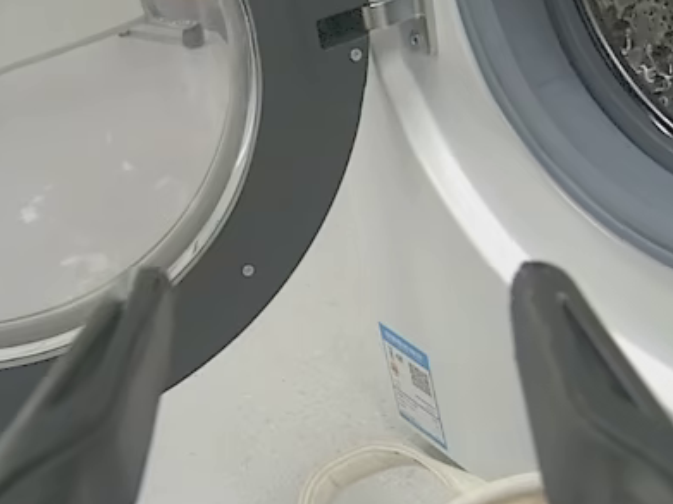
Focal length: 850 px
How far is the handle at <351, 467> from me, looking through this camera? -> 599 mm
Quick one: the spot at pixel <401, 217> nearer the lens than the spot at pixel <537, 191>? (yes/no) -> no
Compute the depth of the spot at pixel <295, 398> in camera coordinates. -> 965 mm
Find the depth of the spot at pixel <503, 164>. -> 557 mm
